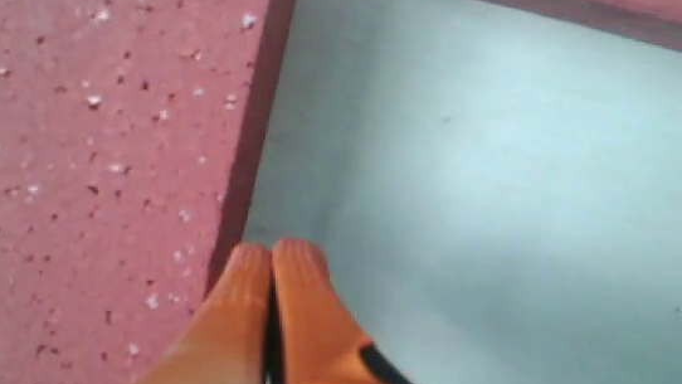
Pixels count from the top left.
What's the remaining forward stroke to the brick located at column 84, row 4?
0.018 m.

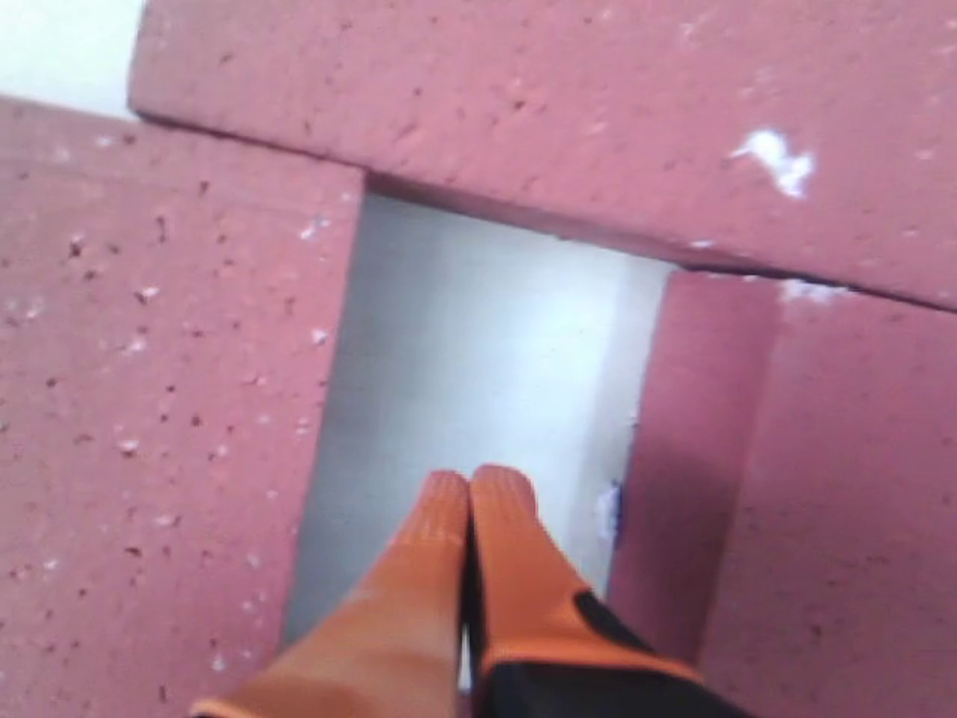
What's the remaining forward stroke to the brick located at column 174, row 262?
0.014 m.

